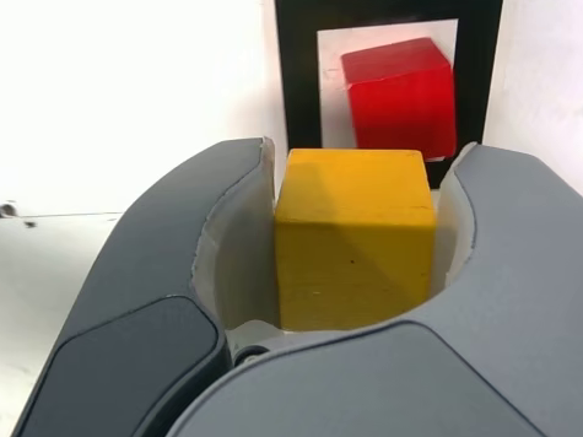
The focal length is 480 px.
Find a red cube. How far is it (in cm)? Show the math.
Location: (400, 82)
Opposite edges: (352, 112), (453, 94)
Apparent span = √((453 − 352)² + (112 − 94)²) = 103 px
Actual span ≈ 4.0 cm
Depth = focal length × actual span / apparent span = 480 × 4.0 / 103 = 18.6 cm
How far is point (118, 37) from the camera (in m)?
0.221
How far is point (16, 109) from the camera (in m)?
0.243
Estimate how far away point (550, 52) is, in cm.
21.4
